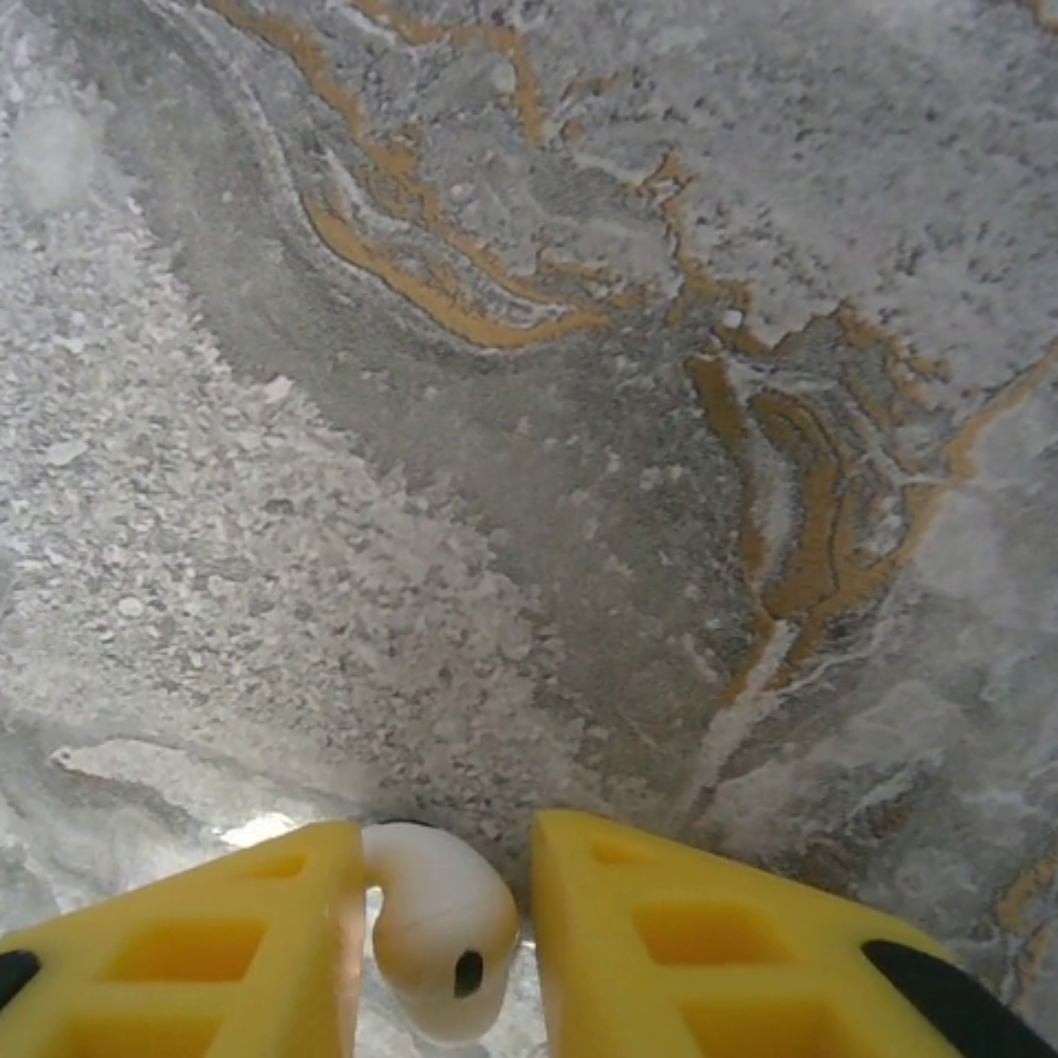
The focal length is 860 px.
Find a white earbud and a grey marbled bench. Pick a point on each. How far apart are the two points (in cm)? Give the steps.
White earbud: at (439, 909), depth ≈ 8.7 cm
Grey marbled bench: at (393, 331), depth ≈ 9.2 cm
Gap in the image plane ≈ 6.0 cm
Depth gap = 9.2 − 8.7 = 0.5 cm
Distance = √(gap in the image plane² + depth gap²) = √(6.0² + 0.5²) = 6.0 cm
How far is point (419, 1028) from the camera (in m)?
0.09
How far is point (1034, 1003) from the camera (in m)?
0.08
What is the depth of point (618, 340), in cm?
8.6
